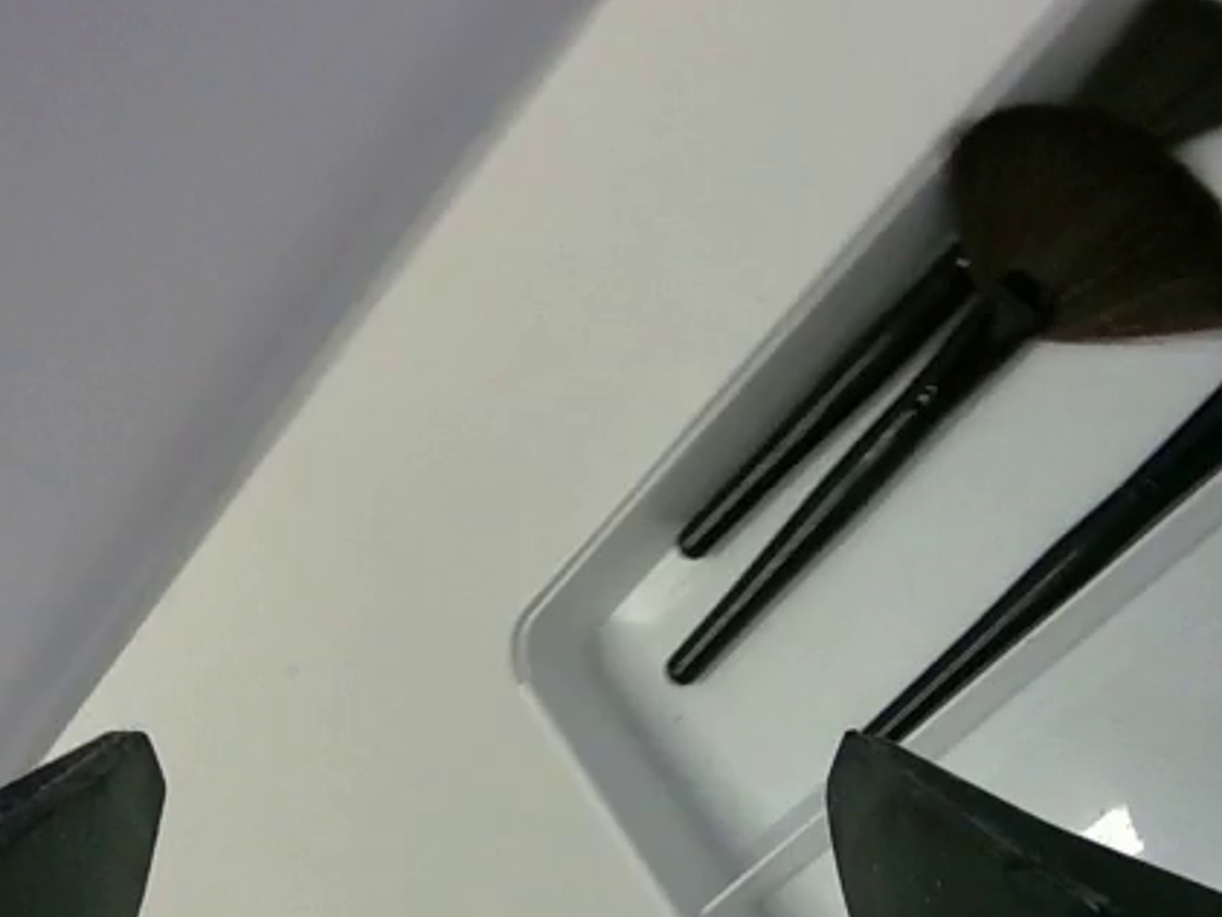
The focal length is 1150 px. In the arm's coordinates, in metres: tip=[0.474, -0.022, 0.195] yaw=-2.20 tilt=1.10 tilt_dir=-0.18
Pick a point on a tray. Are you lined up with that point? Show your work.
Tray: at (619, 735)
Where the gripper would land if it went straight down: (994, 719)
Offset right in the picture ≈ -0.111 m
Offset up in the picture ≈ -0.006 m
Picture right, in the arm's axes = (cos(yaw), sin(yaw)) = (cos(-2.20), sin(-2.20)) = (-0.589, -0.808)
Picture up, in the arm's axes = (-sin(yaw), cos(yaw)) = (0.808, -0.589)
Move = offset right · picture right + offset up · picture up = -0.111 · (-0.589, -0.808) + (-0.006) · (0.808, -0.589) = (0.061, 0.093) m
Goal = tip + move = (0.474, -0.022) + (0.061, 0.093) = (0.535, 0.071) m
Length of the move = √(0.061² + 0.093²) = 0.111 m
Lined up (within 0.02 m)? 0.111 ≥ 0.02, so no
